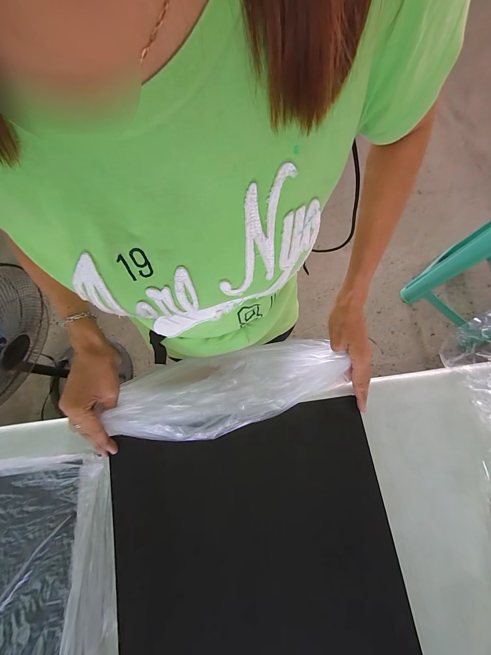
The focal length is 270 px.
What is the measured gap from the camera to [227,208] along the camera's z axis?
0.19m

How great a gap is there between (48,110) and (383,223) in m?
0.34

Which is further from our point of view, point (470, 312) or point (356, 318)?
point (470, 312)

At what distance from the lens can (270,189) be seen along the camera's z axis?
0.611 ft

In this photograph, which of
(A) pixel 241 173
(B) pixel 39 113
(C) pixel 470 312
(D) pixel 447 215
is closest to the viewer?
(B) pixel 39 113

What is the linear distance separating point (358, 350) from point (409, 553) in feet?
0.93

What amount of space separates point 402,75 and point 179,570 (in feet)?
2.04

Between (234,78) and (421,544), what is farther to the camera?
(421,544)

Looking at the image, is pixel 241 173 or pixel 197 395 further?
pixel 197 395

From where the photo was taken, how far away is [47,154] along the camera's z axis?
0.14 meters

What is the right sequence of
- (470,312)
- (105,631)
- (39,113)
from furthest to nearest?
(470,312), (105,631), (39,113)

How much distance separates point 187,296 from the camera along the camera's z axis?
0.795 feet

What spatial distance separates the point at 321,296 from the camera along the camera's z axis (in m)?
1.45

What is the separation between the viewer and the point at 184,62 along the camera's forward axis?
0.402 feet

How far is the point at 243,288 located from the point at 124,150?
134mm

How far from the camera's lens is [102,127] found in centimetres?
13.5

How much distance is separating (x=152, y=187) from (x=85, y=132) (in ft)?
0.13

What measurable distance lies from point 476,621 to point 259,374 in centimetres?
42.3

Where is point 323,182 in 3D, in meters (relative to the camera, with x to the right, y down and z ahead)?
(0.061, -0.112, 0.208)

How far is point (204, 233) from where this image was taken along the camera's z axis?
201 millimetres

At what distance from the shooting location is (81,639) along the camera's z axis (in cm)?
33.6

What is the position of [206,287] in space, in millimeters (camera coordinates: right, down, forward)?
(-35, -35, 240)

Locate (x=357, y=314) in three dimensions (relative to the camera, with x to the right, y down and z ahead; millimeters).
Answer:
(157, -19, 377)
